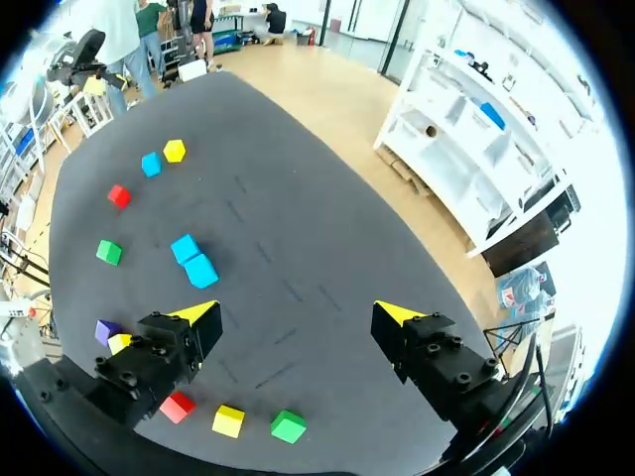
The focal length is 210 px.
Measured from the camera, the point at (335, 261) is 29 cm away.
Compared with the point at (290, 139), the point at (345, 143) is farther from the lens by 110 cm.
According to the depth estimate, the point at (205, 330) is 8 cm from the camera.
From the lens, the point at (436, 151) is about 135 cm away.
